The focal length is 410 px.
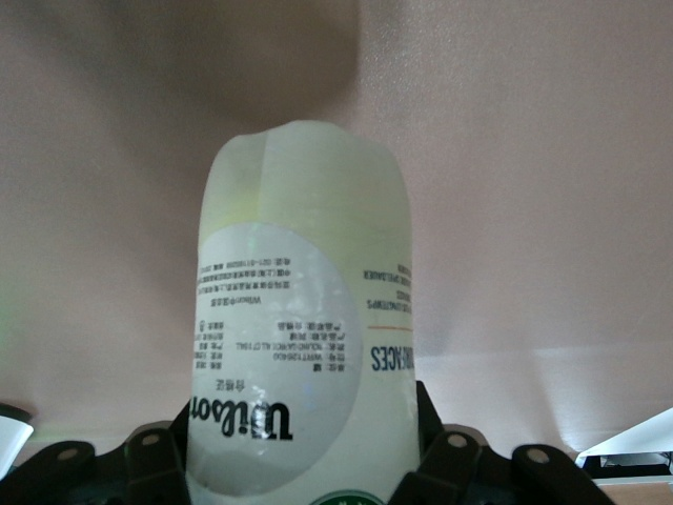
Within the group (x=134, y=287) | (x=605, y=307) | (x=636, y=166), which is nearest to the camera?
(x=636, y=166)

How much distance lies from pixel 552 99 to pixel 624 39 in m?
0.032

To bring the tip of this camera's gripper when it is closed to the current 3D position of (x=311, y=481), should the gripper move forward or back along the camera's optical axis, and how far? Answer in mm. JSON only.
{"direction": "back", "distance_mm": 67}

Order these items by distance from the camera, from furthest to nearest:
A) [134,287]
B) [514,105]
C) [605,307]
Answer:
[605,307] → [134,287] → [514,105]

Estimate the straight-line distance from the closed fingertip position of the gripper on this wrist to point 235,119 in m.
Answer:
0.134

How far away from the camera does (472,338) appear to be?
1.290 ft

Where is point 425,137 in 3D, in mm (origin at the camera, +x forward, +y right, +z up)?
(200, 42, 59)

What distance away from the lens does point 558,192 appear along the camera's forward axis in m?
0.234

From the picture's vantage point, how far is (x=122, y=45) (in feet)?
0.520

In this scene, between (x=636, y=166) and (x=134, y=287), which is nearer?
(x=636, y=166)

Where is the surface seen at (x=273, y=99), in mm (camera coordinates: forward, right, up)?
(180, -29, 70)

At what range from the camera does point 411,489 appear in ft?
0.279

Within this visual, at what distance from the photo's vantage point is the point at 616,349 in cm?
43.3

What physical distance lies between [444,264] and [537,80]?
0.141 meters

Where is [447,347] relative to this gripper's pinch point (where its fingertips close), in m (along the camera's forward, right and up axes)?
(0.246, 0.119, -0.029)

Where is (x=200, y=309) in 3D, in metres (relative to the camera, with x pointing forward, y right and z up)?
(0.117, -0.040, -0.015)

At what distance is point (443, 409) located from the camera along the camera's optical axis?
590 mm

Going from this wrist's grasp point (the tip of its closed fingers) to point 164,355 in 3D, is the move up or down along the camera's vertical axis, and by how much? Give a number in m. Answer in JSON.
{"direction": "down", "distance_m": 0.034}

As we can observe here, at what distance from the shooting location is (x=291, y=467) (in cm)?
9.7

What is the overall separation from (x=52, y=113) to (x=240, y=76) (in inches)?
3.48

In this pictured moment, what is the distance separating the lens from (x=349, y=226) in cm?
11.0

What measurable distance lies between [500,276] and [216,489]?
0.258 metres

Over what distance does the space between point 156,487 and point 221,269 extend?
0.172ft

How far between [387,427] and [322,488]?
0.022 m

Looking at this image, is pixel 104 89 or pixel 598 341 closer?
pixel 104 89

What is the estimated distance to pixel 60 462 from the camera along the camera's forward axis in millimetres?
98

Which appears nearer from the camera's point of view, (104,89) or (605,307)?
(104,89)
